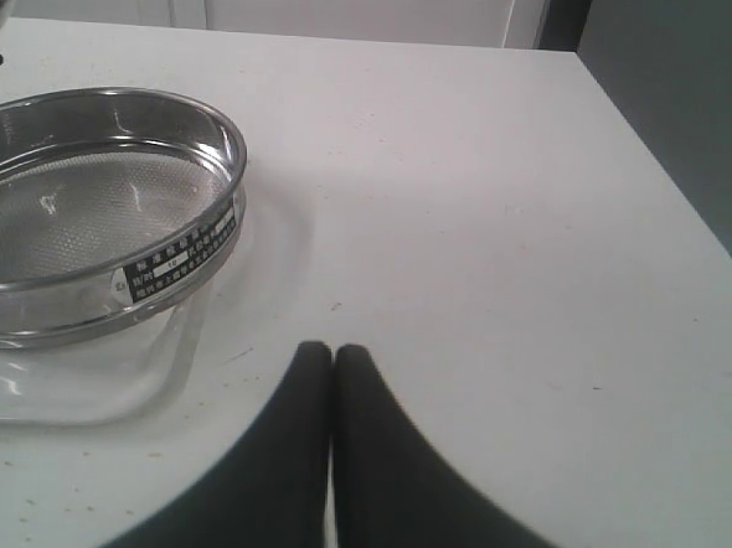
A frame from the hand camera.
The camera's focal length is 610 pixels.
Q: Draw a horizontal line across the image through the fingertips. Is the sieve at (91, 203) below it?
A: No.
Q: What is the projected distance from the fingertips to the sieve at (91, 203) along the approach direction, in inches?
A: 11.4 inches.
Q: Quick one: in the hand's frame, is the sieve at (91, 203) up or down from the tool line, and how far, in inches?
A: 2.3 inches down.
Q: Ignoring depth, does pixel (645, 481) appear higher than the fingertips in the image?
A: No.
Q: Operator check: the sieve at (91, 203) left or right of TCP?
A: Left.
